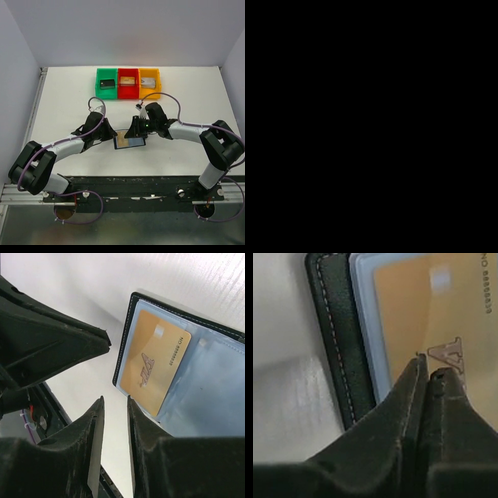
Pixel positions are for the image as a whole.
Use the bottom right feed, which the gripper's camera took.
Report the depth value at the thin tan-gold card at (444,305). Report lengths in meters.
0.180m
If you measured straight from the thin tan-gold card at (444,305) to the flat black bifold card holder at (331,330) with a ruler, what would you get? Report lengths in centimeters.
4.3cm
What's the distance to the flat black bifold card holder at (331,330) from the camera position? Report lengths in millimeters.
169mm
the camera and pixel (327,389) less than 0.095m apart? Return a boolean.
False
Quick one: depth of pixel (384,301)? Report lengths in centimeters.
16.9cm
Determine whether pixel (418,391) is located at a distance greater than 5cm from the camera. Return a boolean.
True
